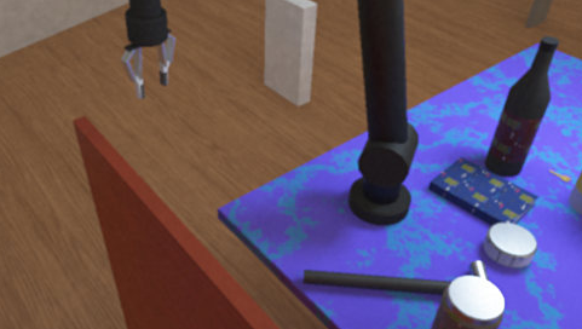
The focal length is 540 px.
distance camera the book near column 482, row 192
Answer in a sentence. The camera is 1133 millimeters from the book near column 482, row 192.
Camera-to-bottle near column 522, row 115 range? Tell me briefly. Around 1113 millimeters.
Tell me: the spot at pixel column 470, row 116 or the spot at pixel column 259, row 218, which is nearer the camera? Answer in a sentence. It looks like the spot at pixel column 259, row 218 is nearer.
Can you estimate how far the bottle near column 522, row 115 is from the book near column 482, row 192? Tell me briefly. Approximately 169 millimeters.
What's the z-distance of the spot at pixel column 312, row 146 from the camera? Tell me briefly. 2643 millimeters from the camera.
